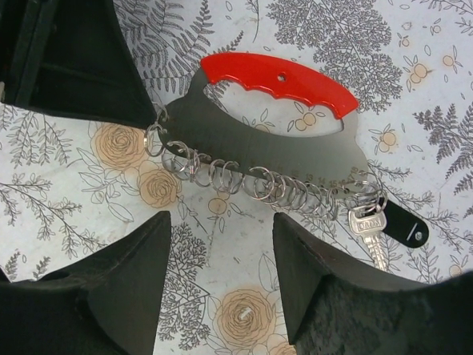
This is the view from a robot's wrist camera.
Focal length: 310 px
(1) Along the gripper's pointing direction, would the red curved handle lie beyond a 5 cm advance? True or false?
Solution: True.
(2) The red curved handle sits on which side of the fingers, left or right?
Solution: Right.
